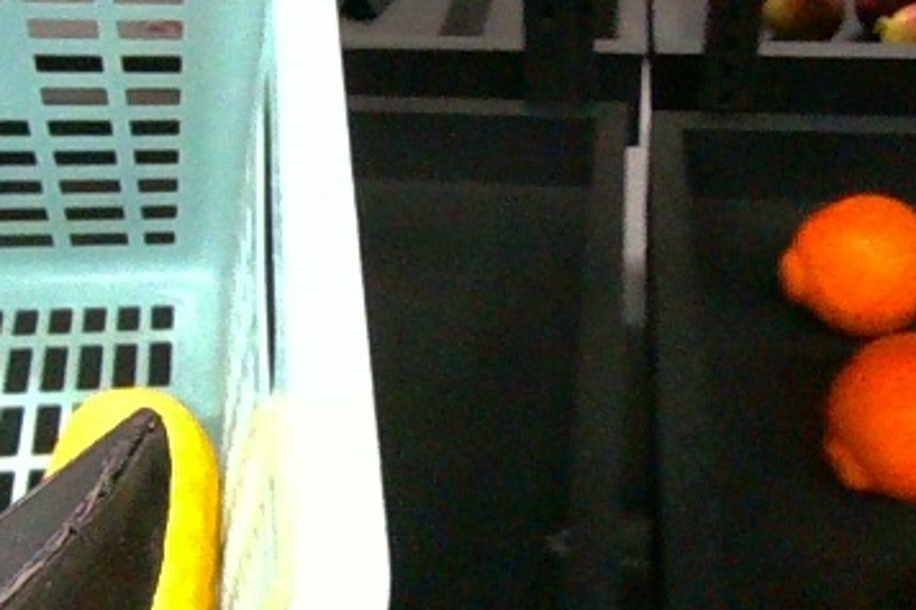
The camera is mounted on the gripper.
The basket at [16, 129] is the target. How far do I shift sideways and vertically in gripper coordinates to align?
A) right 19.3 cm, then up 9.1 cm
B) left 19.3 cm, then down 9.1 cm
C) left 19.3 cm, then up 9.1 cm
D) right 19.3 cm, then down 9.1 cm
B

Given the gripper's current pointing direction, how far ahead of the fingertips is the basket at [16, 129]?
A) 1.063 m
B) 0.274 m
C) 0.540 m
B

